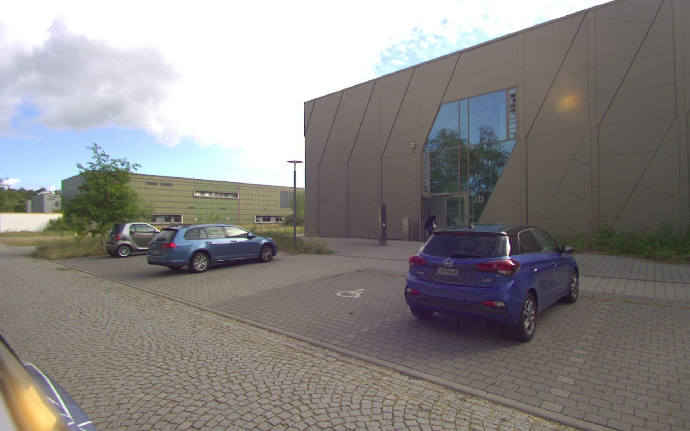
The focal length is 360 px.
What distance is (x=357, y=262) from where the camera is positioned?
40.5 ft

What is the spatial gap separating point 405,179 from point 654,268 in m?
12.8

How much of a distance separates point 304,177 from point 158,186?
55.1 metres

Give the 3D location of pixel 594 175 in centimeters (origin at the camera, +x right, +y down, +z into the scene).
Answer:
(1064, -158, 1499)

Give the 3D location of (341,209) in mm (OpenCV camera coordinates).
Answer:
(124, -305, 24379)

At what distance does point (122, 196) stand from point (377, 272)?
15.8 m

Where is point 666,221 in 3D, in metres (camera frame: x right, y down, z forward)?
(11.52, 0.23, 12.62)

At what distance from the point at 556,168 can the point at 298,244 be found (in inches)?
476

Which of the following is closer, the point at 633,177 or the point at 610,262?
the point at 610,262

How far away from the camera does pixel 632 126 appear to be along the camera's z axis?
14.2 metres

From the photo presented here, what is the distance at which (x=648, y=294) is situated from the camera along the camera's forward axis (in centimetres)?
688

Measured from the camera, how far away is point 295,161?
55.1 ft

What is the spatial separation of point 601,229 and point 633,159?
289cm

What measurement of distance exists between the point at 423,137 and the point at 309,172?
9.38 metres

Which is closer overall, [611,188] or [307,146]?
[611,188]

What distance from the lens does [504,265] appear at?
14.8 ft

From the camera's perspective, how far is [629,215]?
46.6ft

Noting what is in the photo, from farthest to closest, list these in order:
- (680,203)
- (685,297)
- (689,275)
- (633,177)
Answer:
1. (633,177)
2. (680,203)
3. (689,275)
4. (685,297)

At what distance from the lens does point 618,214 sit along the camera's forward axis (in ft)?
47.5

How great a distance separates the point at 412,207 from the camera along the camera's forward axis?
20697 mm

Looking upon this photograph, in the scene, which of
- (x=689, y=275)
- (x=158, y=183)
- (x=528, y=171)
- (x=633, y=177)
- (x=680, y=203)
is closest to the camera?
(x=689, y=275)

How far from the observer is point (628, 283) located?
25.2 ft

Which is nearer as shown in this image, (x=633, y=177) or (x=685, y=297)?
(x=685, y=297)
